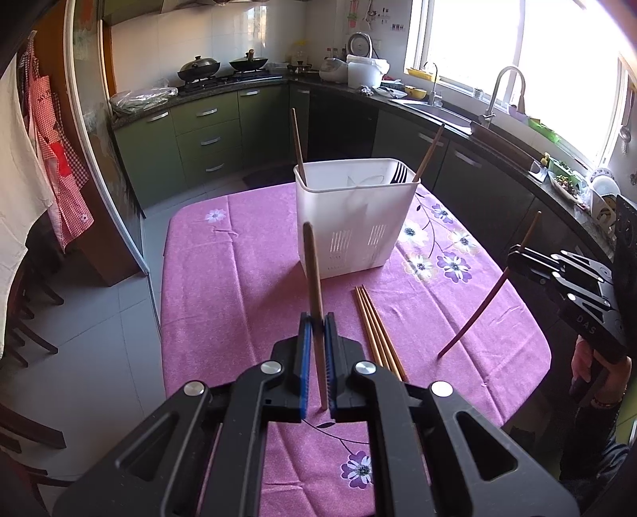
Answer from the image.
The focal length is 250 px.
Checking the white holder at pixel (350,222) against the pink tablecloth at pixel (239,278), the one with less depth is the white holder.
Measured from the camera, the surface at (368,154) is 1.203 meters away.
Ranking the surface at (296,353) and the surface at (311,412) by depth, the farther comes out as the surface at (311,412).
